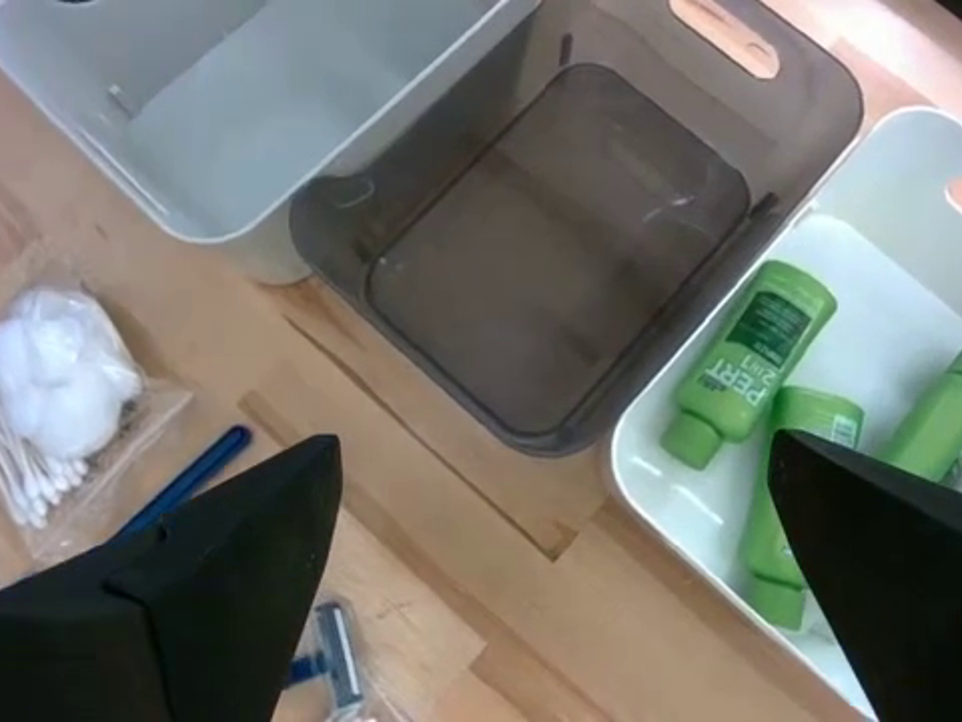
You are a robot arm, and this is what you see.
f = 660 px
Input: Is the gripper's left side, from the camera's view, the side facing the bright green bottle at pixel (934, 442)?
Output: no
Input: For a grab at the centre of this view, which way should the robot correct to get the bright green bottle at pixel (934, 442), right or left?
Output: right
